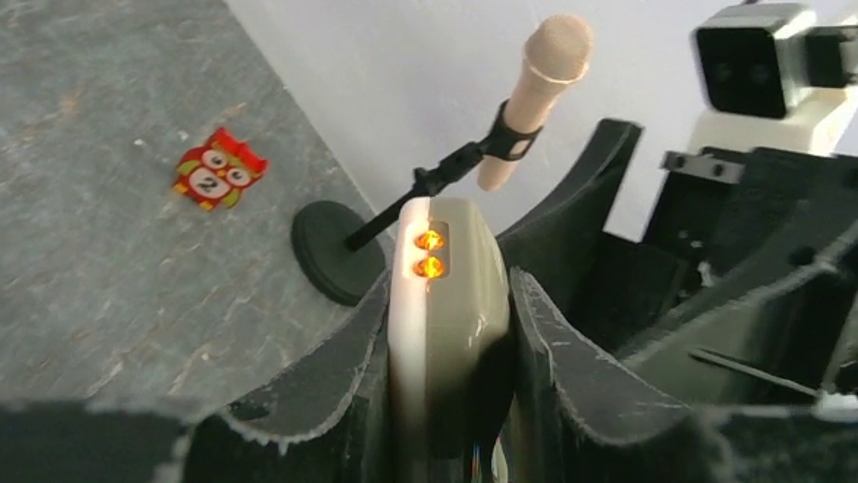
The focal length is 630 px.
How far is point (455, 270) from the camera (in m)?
0.112
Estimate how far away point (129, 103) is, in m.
0.527
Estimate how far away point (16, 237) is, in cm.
39.7
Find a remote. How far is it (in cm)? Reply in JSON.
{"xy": [446, 339], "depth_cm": 10.5}
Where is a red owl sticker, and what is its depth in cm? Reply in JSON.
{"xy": [219, 171], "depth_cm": 50.5}
